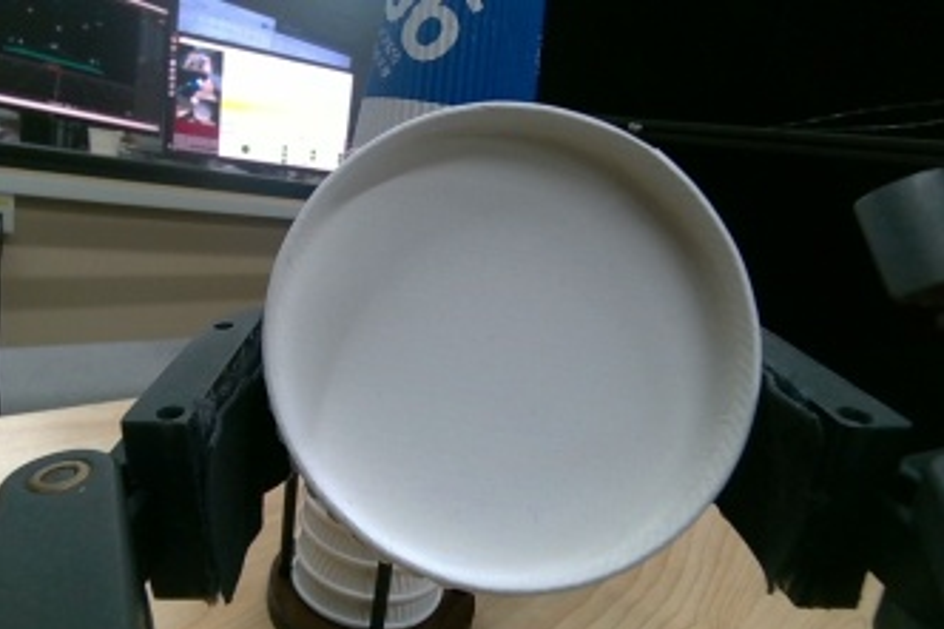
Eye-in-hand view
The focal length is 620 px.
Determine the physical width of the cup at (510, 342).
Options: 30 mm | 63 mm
63 mm
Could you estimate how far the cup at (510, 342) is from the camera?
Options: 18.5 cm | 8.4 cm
8.4 cm
